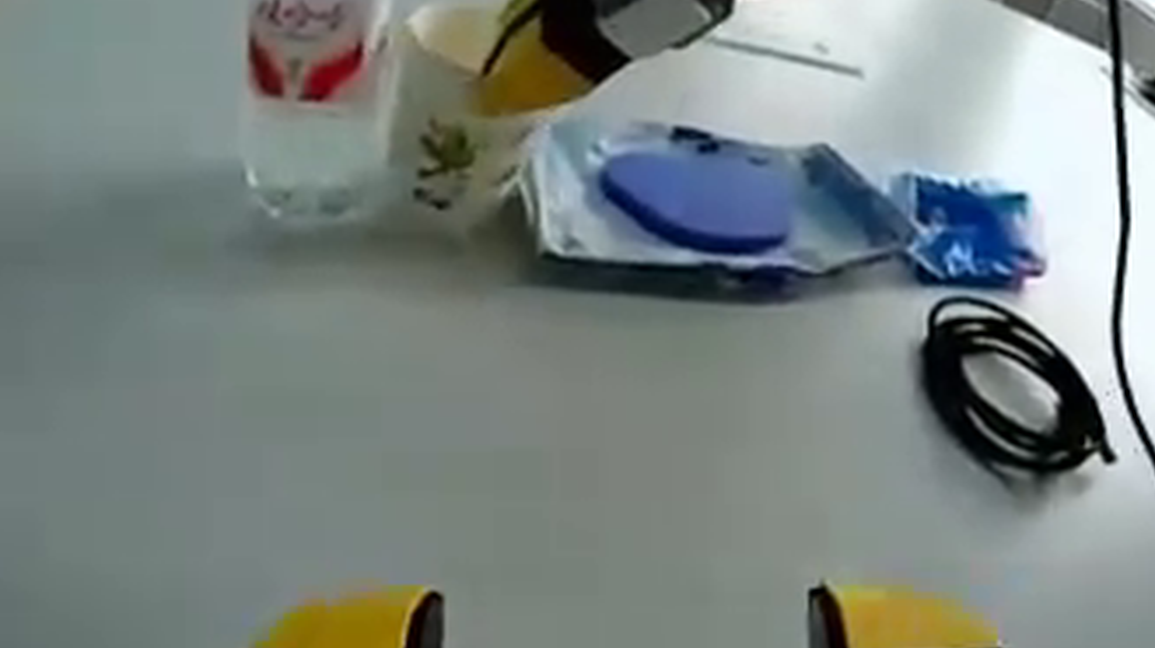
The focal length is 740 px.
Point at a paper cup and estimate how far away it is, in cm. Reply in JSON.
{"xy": [453, 155], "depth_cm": 27.6}
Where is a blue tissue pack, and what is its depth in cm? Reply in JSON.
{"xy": [624, 197], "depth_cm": 34.9}
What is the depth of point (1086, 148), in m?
0.746
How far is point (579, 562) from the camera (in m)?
0.215
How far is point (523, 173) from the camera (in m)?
0.341
